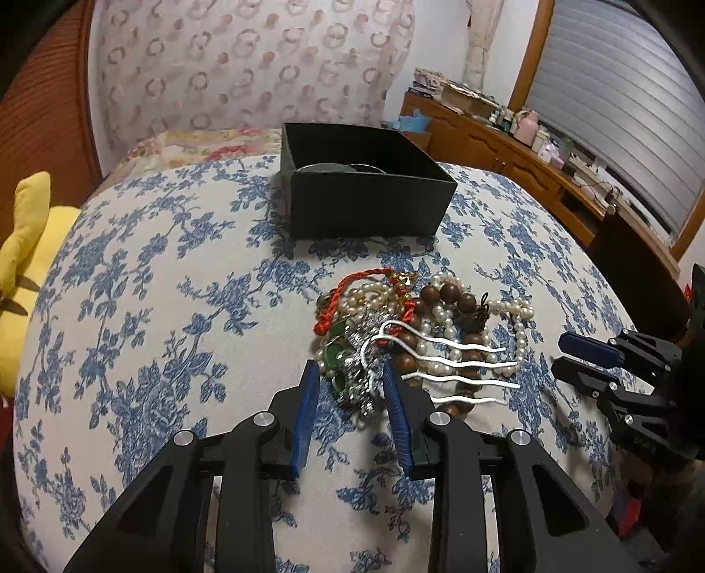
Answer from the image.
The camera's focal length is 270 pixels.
What's the camera depth reading for the silver wavy-pronged hair comb at pixel x=471, y=363, in cm?
=> 14.9
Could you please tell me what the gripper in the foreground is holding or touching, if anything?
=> The gripper's jaws are open and do not appear to be firmly holding anything.
From the camera, how far is the cream cloth at pixel x=146, y=282, in cm?
=> 15.0
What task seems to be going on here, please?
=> It looks like jewelry and accessories on a table are being picked up or sorted, perhaps into a container.
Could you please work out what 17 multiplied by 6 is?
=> It is 102.
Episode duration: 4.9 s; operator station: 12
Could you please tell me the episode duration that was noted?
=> 4.9 s
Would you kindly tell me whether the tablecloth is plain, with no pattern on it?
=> No, the tablecloth has a blue floral pattern.
